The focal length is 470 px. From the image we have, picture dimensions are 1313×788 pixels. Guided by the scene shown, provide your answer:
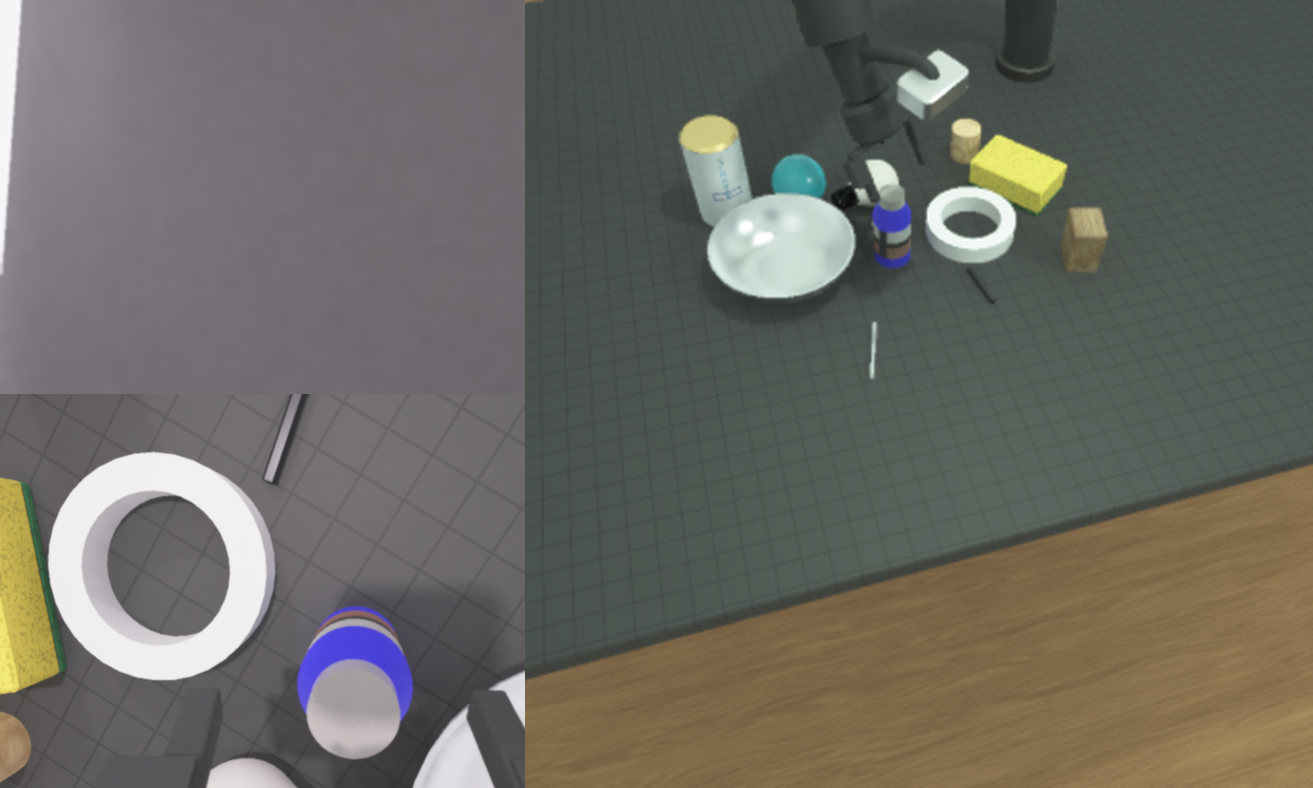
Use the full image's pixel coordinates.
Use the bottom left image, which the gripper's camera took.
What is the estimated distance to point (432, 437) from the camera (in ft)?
0.738

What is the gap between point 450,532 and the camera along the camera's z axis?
0.746ft

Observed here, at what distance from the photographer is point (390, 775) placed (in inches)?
9.68

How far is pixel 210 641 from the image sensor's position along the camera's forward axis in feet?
0.766

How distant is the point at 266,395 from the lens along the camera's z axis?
240 millimetres

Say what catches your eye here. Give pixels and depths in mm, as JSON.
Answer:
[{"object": "bottle", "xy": [355, 683], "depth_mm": 147}]

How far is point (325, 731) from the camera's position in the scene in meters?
0.151

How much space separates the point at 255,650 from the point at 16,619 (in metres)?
0.119

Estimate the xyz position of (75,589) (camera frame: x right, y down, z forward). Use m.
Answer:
(-0.093, -0.001, 0.245)

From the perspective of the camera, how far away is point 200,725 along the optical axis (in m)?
0.115

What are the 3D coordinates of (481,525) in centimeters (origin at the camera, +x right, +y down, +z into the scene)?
(10.8, -3.2, 22.4)

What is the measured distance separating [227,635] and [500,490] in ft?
0.495

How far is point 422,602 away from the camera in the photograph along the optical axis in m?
0.234

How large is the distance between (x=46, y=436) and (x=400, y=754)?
25.5 centimetres

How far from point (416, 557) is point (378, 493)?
38 mm
